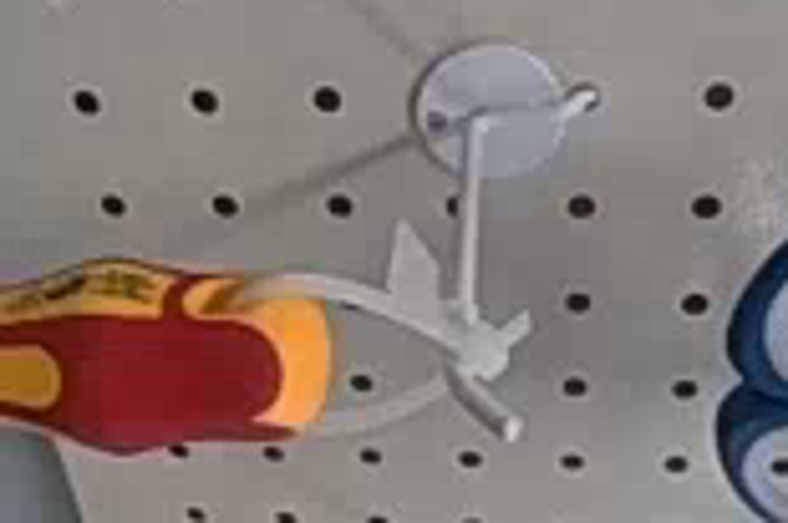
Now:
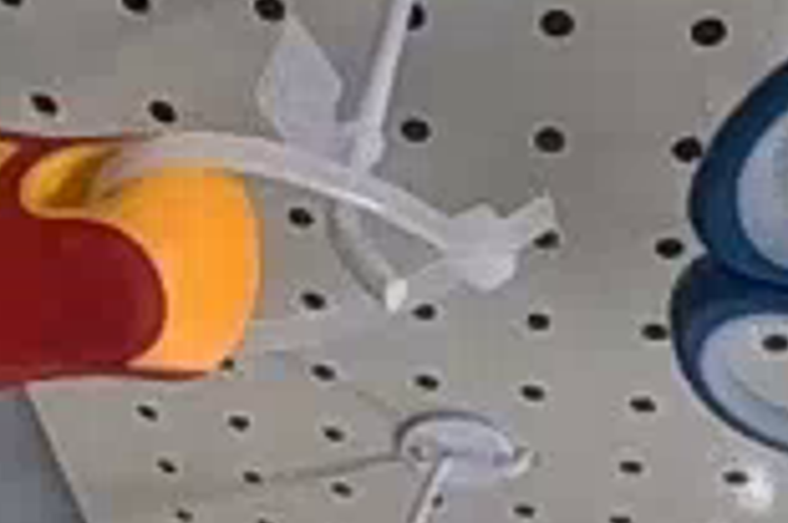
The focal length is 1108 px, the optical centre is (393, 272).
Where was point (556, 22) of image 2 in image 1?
[580, 206]
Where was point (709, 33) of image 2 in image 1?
[706, 208]
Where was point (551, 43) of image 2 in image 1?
[577, 222]
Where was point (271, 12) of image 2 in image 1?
[339, 209]
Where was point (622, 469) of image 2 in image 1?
out of view
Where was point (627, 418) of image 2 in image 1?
out of view
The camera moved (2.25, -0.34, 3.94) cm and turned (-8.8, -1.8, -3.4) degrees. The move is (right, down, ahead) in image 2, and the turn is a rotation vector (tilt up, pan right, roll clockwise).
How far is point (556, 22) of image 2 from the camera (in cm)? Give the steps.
Same point in image 1: (580, 206)
Lens distortion: small
With the camera's turn undone = (580, 206) rotated by (8.8, 1.8, 3.4) degrees = (629, 44)
Parallax in x = 629 − 556 = 73 px
Pixels from centre = 629 − 393 = 236 px
Depth = (focal length × move right − pixels from centre × move ahead) / parallax = (1108 × 2.25 − 236 × 3.94) / 73 = (2493 − 929.84) / 73 = 1563.16 / 73 = 21.4 cm
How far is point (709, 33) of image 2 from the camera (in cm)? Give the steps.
Same point in image 1: (706, 208)
Lens distortion: small
With the camera's turn undone = (706, 208) rotated by (8.8, 1.8, 3.4) degrees = (759, 53)
Parallax in x = 759 − 709 = 50 px
Pixels from centre = 759 − 393 = 366 px
Depth = (focal length × move right − pixels from centre × move ahead) / parallax = (1108 × 2.25 − 366 × 3.94) / 50 = (2493 − 1442.04) / 50 = 1050.96 / 50 = 21.0 cm
